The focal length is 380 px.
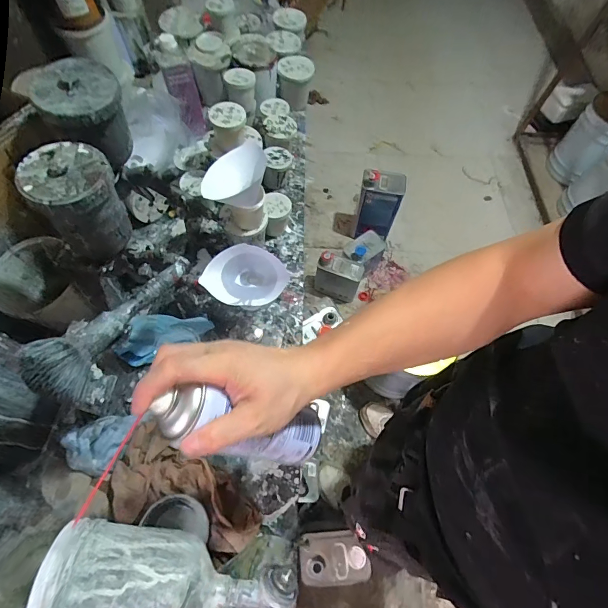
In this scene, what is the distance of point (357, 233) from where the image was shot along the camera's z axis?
59.26 inches

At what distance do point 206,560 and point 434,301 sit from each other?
311 millimetres

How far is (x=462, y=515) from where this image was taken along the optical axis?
347 mm

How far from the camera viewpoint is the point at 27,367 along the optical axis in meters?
0.389

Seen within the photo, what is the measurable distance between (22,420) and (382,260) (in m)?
1.277

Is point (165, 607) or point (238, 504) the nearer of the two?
point (165, 607)

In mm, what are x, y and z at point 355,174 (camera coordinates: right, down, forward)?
(230, -581, 1679)

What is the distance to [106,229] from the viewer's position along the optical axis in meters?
0.476

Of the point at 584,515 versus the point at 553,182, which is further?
the point at 553,182

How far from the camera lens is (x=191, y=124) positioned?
0.869 meters

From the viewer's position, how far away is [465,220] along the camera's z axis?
1.597 metres

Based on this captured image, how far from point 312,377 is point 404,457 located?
21.0 cm

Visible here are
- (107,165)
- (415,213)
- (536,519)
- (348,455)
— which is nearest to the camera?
(536,519)

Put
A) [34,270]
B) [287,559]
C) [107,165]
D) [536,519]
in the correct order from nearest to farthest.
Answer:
1. [536,519]
2. [107,165]
3. [287,559]
4. [34,270]

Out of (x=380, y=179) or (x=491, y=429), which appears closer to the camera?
(x=491, y=429)

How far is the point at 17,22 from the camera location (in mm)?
677

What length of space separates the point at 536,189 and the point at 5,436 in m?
1.969

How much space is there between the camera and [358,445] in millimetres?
1289

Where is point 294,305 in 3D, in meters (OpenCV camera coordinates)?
(-0.020, 0.003, 0.753)

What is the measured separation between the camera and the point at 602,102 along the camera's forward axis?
1317 mm

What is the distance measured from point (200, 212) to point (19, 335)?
36.8cm

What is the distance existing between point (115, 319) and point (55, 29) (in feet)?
2.127

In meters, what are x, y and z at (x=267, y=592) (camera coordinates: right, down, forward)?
(-0.031, 0.250, 0.330)
